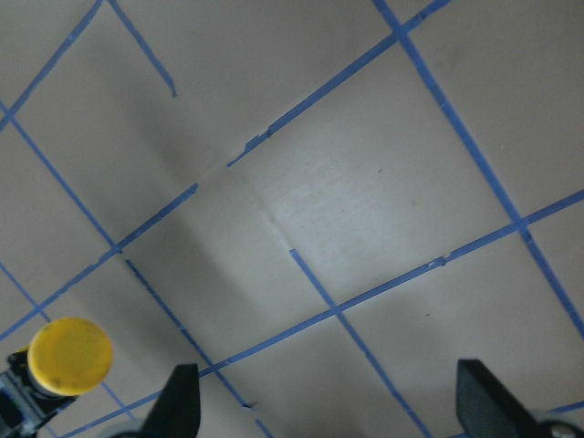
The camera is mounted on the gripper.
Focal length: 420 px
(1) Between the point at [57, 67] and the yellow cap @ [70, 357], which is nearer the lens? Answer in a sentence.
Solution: Between the yellow cap @ [70, 357] and the point at [57, 67], the one more in the foreground is the yellow cap @ [70, 357].
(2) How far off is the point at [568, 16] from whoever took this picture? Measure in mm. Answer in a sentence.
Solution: The camera is separated from the point at [568, 16] by 380 millimeters.
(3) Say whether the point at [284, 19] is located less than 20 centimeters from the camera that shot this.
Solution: nope
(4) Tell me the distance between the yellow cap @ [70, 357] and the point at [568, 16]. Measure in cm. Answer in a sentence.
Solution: The real-world distance between the yellow cap @ [70, 357] and the point at [568, 16] is approximately 51.3 centimeters.
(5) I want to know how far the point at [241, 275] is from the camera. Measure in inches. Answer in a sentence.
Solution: Looking through the camera, the point at [241, 275] is about 23.2 inches away.
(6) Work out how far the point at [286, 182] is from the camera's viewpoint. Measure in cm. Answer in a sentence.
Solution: The estimated depth of the point at [286, 182] from the camera is 51.8 centimeters.
